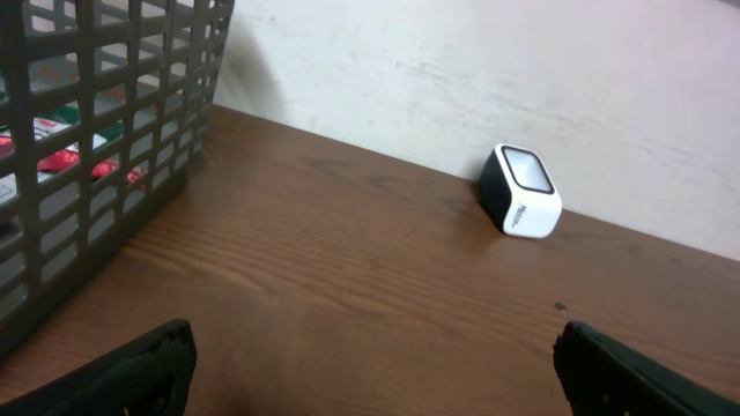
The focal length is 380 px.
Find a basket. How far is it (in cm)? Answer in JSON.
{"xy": [117, 139], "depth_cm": 22.8}
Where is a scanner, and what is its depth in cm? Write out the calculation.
Location: (523, 191)
Edge pixels: (490, 152), (546, 236)
Size in the image = sqrt((546 - 490)^2 + (236 - 152)^2) = 101 px
Real size ≈ 14.3 cm
Depth = focal length * real size / size in the image = 380 * 14.3 / 101 = 53.8 cm
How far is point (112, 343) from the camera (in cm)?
23.9
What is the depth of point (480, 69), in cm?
55.3
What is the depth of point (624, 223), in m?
0.68
